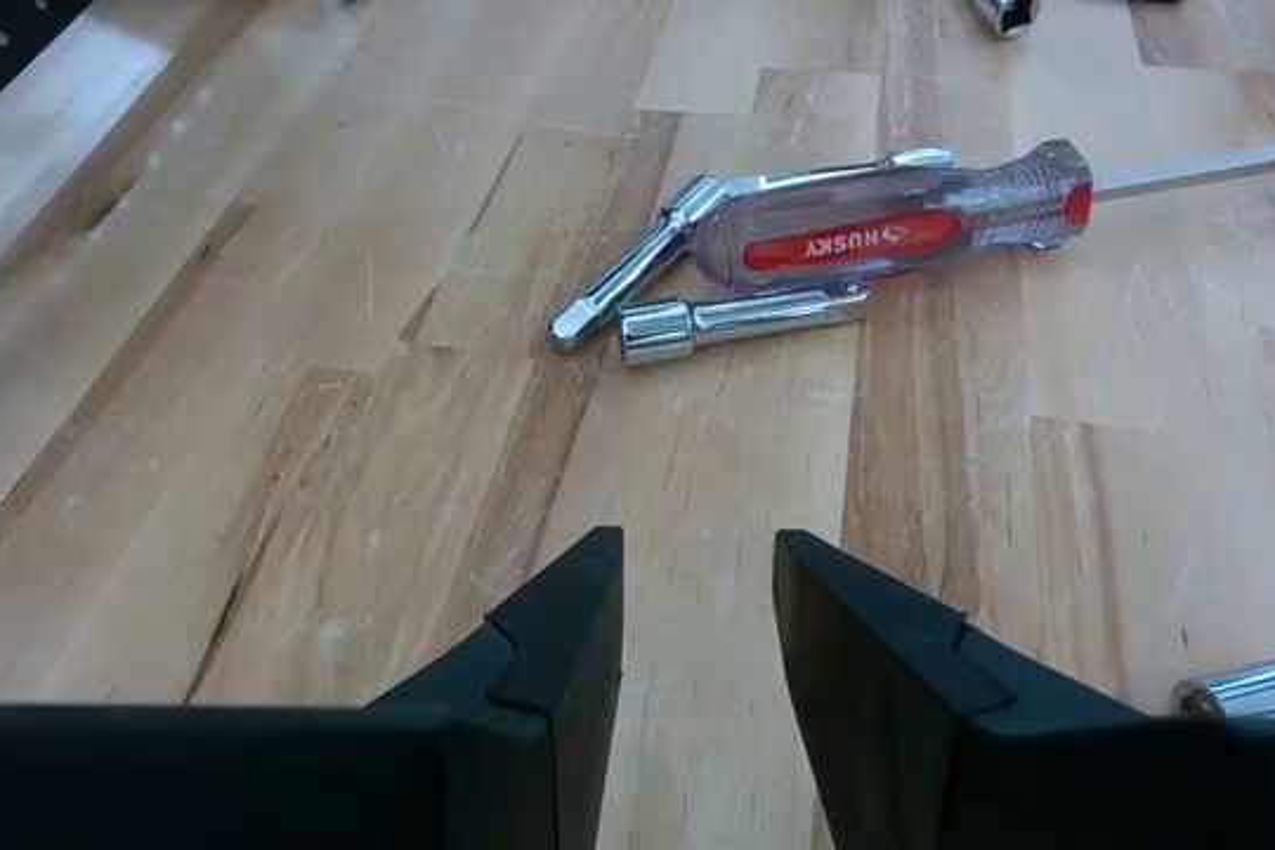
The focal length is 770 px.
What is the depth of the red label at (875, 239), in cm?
21.4
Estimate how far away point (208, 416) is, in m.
0.217
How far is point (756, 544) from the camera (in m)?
0.181
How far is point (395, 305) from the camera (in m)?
0.235
